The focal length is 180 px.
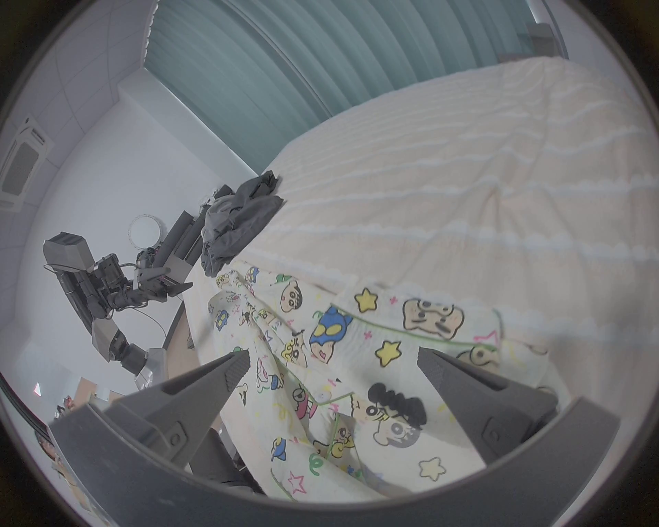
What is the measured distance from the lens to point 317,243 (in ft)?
0.997

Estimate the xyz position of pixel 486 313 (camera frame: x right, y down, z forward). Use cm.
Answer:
(13.0, 4.2, 11.4)

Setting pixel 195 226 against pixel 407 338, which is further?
pixel 195 226

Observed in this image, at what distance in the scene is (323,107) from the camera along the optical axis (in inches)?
47.44

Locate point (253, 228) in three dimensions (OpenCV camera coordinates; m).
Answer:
(-0.226, -0.104, 0.503)

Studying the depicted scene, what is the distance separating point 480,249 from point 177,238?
2.774 m

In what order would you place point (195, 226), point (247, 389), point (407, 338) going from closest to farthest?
point (407, 338) < point (247, 389) < point (195, 226)

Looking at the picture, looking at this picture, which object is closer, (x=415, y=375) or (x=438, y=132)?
(x=415, y=375)

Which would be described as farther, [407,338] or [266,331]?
[266,331]

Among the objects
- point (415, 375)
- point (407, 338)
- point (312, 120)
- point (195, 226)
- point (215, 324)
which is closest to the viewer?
point (415, 375)

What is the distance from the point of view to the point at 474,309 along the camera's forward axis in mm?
123

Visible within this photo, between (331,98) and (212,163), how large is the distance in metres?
1.881

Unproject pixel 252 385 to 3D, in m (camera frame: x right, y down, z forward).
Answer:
(-0.108, 0.172, 0.209)

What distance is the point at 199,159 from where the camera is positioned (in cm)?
188.5

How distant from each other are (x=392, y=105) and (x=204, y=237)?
104.4 centimetres

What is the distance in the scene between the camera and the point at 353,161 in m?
0.408

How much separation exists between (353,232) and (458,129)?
1.010ft

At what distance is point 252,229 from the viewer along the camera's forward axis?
503 millimetres

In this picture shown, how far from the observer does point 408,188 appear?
244 mm

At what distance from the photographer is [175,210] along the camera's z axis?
195.4 centimetres

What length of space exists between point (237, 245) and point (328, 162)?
377 millimetres

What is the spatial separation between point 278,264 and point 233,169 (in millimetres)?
2668

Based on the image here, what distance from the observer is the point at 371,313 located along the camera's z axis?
160 mm
